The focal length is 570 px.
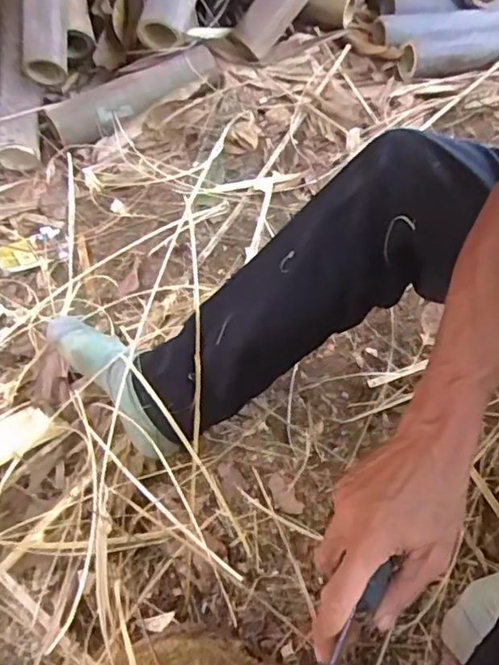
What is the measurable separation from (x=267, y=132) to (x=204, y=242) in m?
0.279

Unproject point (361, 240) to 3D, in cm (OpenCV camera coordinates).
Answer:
(11.1, -9.1, 56.0)

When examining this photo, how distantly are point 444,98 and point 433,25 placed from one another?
0.191m

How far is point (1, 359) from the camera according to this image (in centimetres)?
82.9

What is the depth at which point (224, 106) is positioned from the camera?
1086 mm

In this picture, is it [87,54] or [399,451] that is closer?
[399,451]

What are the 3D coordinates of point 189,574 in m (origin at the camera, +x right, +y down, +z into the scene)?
(-0.072, 0.294, 0.702)

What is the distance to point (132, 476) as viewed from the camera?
743 mm

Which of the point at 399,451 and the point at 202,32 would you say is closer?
the point at 399,451

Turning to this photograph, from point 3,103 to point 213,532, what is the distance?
2.579ft

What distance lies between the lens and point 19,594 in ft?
2.241

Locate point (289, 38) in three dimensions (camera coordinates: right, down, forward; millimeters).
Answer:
(81, -589, 1141)

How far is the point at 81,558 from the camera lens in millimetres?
705

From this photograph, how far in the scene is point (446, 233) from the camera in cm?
51.6

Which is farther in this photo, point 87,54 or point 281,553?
point 87,54

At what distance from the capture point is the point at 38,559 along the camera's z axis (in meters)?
0.706

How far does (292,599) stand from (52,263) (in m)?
0.611

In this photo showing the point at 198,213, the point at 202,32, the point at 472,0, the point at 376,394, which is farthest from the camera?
the point at 472,0

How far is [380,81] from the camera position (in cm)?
112.9

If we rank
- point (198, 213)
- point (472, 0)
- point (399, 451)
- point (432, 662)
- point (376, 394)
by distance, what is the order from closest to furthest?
point (399, 451) < point (432, 662) < point (376, 394) < point (198, 213) < point (472, 0)

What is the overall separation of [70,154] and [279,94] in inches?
16.32

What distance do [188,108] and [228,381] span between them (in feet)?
2.052

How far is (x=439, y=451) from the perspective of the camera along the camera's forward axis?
397 mm
